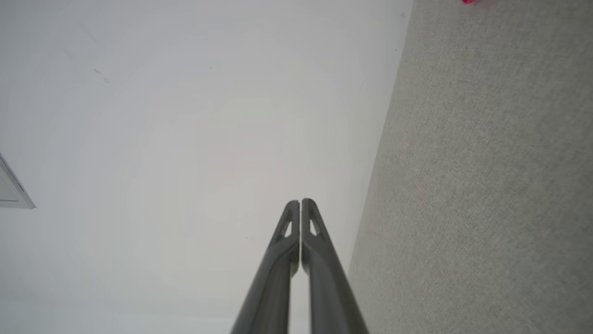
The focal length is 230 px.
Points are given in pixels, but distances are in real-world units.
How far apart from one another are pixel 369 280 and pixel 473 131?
0.934 feet

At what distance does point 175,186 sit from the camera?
55.1 cm

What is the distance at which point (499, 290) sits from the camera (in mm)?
147

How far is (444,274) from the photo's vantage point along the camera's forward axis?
195 millimetres

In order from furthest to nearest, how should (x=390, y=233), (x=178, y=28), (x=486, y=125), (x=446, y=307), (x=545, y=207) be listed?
(x=178, y=28) → (x=390, y=233) → (x=446, y=307) → (x=486, y=125) → (x=545, y=207)

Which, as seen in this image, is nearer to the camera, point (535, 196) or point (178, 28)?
point (535, 196)

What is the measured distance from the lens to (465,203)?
175 millimetres

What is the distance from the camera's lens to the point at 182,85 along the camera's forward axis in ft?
1.52

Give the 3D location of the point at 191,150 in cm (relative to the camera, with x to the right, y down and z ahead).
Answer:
(-23.8, -7.7, 51.6)

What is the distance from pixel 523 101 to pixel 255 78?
0.43 meters

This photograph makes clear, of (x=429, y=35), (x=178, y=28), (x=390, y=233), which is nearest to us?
(x=429, y=35)

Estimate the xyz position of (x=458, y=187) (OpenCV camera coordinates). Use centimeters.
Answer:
(13.1, 0.3, 18.2)

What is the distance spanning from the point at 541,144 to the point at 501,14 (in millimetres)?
97

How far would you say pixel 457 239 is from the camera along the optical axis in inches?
7.16

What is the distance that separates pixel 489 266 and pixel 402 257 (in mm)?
114

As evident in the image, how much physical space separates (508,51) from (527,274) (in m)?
0.14

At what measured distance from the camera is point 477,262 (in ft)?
0.54

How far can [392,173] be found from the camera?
30.0cm

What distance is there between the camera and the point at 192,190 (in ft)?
1.82

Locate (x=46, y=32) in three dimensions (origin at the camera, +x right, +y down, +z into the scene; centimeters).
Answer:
(-47.0, -28.6, 39.7)

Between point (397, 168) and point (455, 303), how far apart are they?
157 millimetres

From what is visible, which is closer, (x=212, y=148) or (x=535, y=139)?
(x=535, y=139)

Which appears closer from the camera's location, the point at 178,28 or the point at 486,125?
the point at 486,125
